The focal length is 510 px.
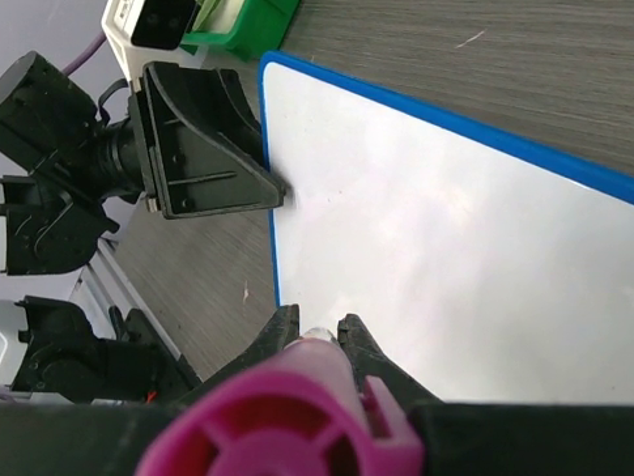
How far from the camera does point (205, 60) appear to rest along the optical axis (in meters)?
0.699

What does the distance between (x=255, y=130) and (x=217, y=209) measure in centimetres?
6.4

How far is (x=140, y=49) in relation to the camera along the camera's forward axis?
1.164 ft

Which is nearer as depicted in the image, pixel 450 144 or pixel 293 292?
pixel 450 144

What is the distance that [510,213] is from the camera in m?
0.174

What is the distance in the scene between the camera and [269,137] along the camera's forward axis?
31.8cm

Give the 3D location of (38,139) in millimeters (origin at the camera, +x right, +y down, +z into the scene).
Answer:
(-191, -68, 356)

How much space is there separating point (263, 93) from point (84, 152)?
158 millimetres

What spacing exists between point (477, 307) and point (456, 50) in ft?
0.863

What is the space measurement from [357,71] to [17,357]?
15.39 inches

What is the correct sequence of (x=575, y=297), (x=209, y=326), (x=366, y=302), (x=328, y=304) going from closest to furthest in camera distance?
1. (x=575, y=297)
2. (x=366, y=302)
3. (x=328, y=304)
4. (x=209, y=326)

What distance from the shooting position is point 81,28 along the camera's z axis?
0.676 meters

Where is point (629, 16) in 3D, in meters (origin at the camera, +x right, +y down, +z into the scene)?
(0.187, -0.133, 0.306)

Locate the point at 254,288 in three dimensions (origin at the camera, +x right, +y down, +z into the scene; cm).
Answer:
(-5.9, 4.8, 48.5)

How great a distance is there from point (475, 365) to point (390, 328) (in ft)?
0.194

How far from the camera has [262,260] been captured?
49.0 centimetres

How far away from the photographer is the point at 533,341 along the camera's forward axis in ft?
0.587

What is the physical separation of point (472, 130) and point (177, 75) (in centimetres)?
22.5

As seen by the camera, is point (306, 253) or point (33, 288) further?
point (33, 288)

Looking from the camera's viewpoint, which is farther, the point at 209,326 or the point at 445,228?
the point at 209,326

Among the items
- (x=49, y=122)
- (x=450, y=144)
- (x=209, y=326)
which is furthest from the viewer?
(x=209, y=326)

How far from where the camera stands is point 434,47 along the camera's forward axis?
411mm

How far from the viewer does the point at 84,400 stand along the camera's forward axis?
0.482 metres
